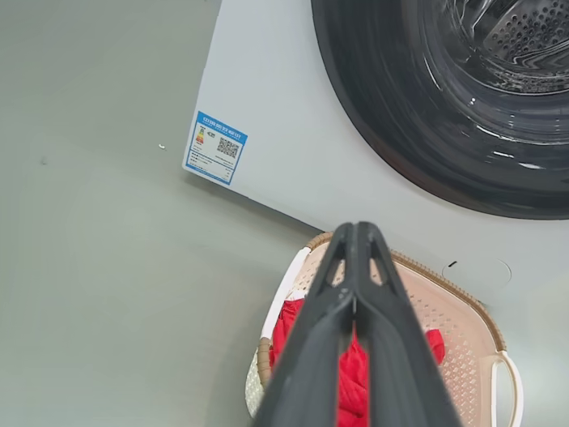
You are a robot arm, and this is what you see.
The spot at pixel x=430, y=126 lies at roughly 16.8 in from the camera.
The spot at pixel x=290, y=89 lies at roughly 18.8 in from the camera.
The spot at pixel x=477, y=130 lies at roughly 16.7 in from the camera.
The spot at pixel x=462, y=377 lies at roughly 19.2 in from the camera.
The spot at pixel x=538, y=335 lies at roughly 30.2 in from the camera.
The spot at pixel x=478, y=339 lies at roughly 19.2 in from the camera.
